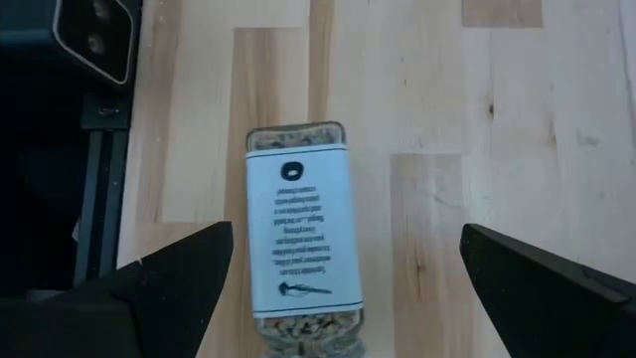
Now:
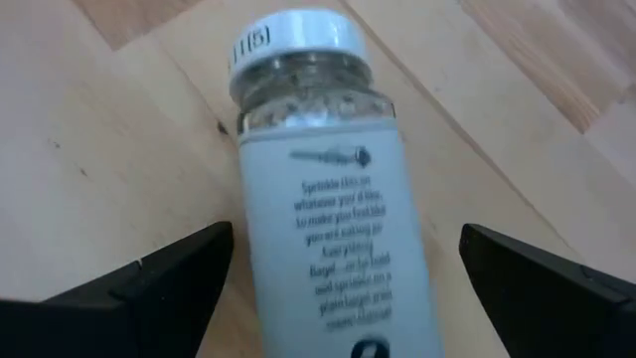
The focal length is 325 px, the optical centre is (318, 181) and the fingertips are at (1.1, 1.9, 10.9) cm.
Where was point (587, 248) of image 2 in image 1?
out of view
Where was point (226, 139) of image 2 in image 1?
[489, 117]
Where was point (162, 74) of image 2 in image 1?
[479, 57]
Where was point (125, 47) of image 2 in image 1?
[470, 28]
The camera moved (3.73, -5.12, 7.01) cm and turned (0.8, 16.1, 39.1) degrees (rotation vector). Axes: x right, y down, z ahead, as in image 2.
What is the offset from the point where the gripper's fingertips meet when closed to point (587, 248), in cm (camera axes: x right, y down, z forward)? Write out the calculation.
Match in image 1: out of view, so can't triangulate
Estimated depth ≈ 13.3 cm
Right of the camera ≈ 11.2 cm
Down from the camera ≈ 2.8 cm
From the fingertips = (right, down, depth) − fingertips = (11.2, 2.8, 13.3) − (1.1, 1.9, 10.9) = (10.1, 0.9, 2.4) cm
Would closing now pinch that exact spot? no
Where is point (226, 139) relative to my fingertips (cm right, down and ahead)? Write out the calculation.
Match in image 1: (489, 117)
Lens distortion: small
Corrected for the turn = (489, 117) rotated by (-0.8, -16.1, -39.1) degrees = (322, 69)
Shift in x = 322 − 226 = 96 px
Pixels from centre = 322 − 318 = 4 px
Depth = (focal length × move right − pixels from centre × move ahead) / shift = (325 × 3.73 − 4 × 7.01) / 96 = (1212.25 − 28.04) / 96 = 1184.21 / 96 = 12.3 cm
Right of the camera = (x − centre x) × depth / focal length = (226 − 318) × 12.3 / 325 = -3.5 cm
Down from the camera = (y − centre y) × depth / focal length = (139 − 181) × 12.3 / 325 = -1.6 cm
From the fingertips = (right, down, depth) − fingertips = (-3.5, -1.6, 12.3) − (1.1, 1.9, 10.9) = (-4.6, -3.5, 1.4) cm
Would closing now pinch that exact spot? no
